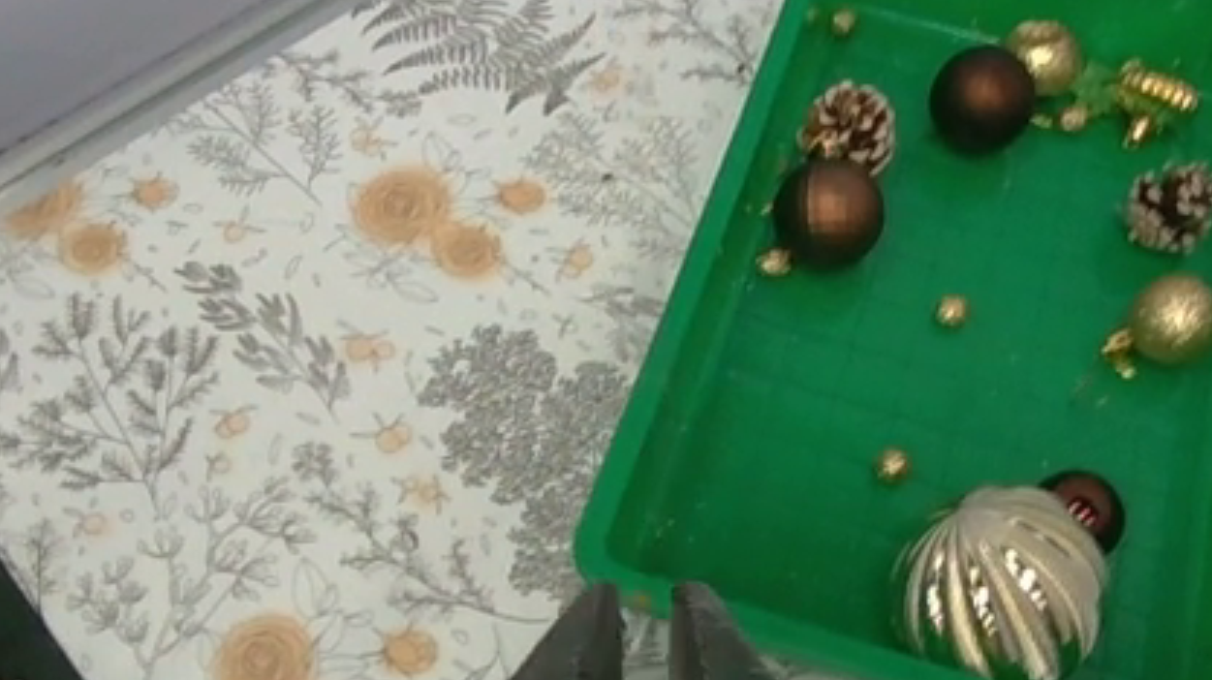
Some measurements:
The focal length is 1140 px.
Pulling the gold ball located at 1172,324 toward the side edge of the photo it's farthest from: left or right? left
If you need the longer item, which of the gold ball or the green tray located at 739,486 should you not choose? the gold ball
Should a person facing the camera turn right to look at the gold ball? no
When sorting by increasing size, is it an error if the green tray located at 739,486 comes later than the gold ball? no
